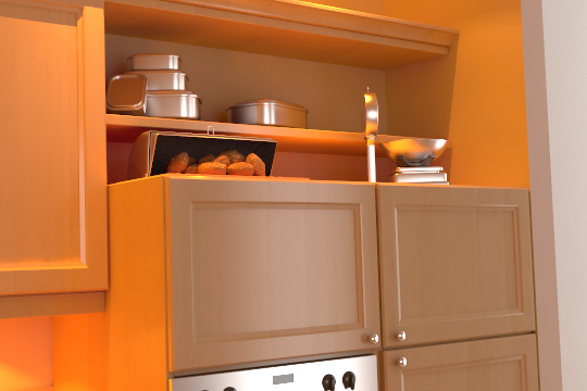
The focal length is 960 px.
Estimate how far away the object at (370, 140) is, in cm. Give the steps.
Edge pixels: (370, 91), (370, 182)
True span ~ 25.6 cm
Span in the image = 182 - 91 = 91 px
Distance from the camera = focal length * true span / span in the image = 960 * 25.6 / 91 = 270.1 cm
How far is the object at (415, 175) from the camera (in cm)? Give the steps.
Edge pixels: (390, 176), (447, 178)
True span ~ 16.1 cm
Span in the image = sqrt((447 - 390)**2 + (178 - 176)**2) = 57 px
Distance from the camera = focal length * true span / span in the image = 960 * 16.1 / 57 = 271.2 cm
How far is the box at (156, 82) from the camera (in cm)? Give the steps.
Edge pixels: (125, 73), (181, 71)
True span ~ 15.0 cm
Span in the image = sqrt((181 - 125)**2 + (73 - 71)**2) = 56 px
Distance from the camera = focal length * true span / span in the image = 960 * 15.0 / 56 = 257.1 cm
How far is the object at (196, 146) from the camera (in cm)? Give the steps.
Edge pixels: (109, 156), (276, 149)
True span ~ 41.0 cm
Span in the image = sqrt((276 - 109)**2 + (156 - 149)**2) = 167 px
Distance from the camera = focal length * true span / span in the image = 960 * 41.0 / 167 = 235.7 cm
